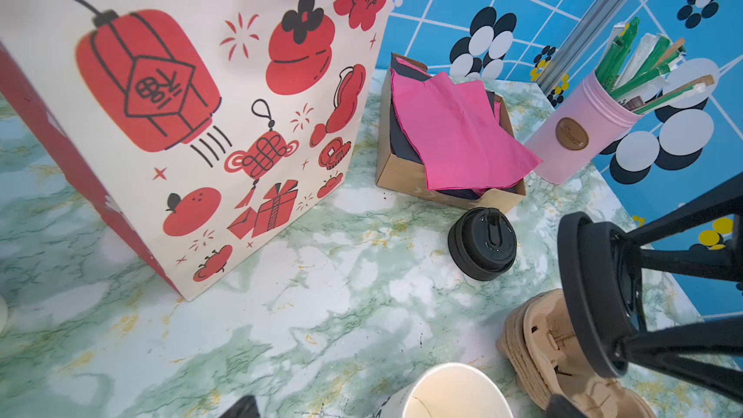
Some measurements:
<question>The gift bag located at 192,107 is where the cardboard box located at 401,175 needs to go. Does it have to move closer to the camera or farther from the camera?</question>
<answer>Closer</answer>
<question>Which vertical direction in the image leads the gripper away from the gift bag located at 192,107?</question>
<answer>Down</answer>
<question>For the gift bag located at 192,107, the stationary target, which direction must the cardboard box located at 401,175 be moved horizontally in the image?</question>
<answer>Left</answer>
